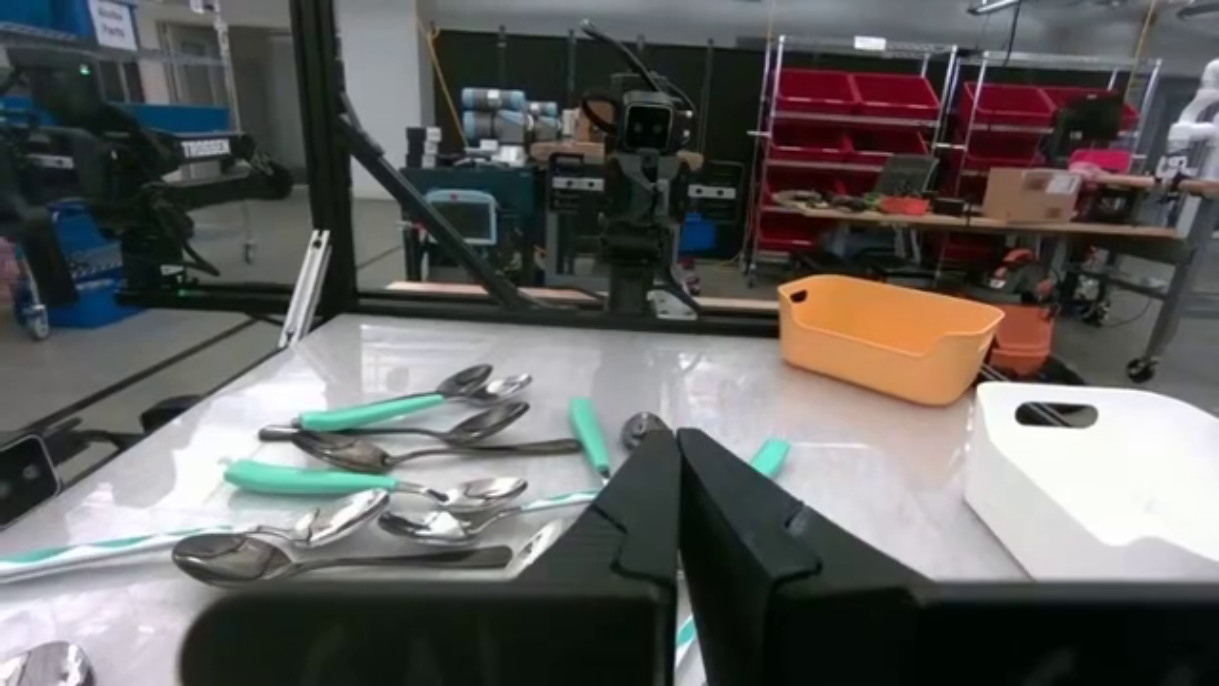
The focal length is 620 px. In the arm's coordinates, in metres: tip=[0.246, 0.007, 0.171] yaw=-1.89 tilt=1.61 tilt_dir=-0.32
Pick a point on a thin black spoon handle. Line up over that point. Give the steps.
Thin black spoon handle: at (480, 559)
Where the gripper would land: below the image
Gap right in the image ≈ -0.078 m
Gap up in the image ≈ 0.187 m
Image right, in the arm's axes = (cos(yaw), sin(yaw)) = (cos(-1.89), sin(-1.89)) = (-0.314, -0.949)
Image up, in the arm's axes = (-sin(yaw), cos(yaw)) = (0.949, -0.314)
Move = gap right · image right + gap up · image up = -0.078 · (-0.314, -0.949) + 0.187 · (0.949, -0.314) = (0.202, 0.015) m
Goal = tip + move = (0.246, 0.007) + (0.202, 0.015) = (0.448, 0.022) m
Distance to move = √(0.202² + 0.015²) = 0.203 m
Lined up to begin with (within 0.02 m)? 0.203 ≥ 0.02, so no
